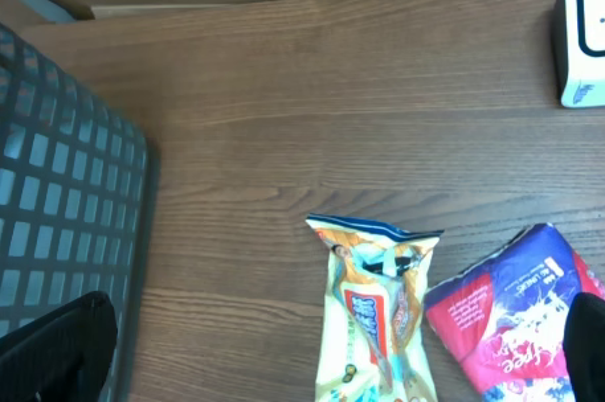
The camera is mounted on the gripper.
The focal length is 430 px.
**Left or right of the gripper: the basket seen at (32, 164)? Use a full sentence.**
Relative to the gripper, the basket is on the left.

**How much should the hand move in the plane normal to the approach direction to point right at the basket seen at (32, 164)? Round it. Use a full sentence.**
The in-plane displacement from the gripper axis to the basket seen at (32, 164) amounts to 24 cm left and 8 cm down.

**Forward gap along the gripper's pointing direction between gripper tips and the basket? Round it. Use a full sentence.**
For the fingertips to be even with the basket, the arm must advance 24 cm.

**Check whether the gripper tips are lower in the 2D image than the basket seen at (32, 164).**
Yes.

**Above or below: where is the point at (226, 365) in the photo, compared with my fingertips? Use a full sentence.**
In the photo, the point at (226, 365) is below the fingertips.

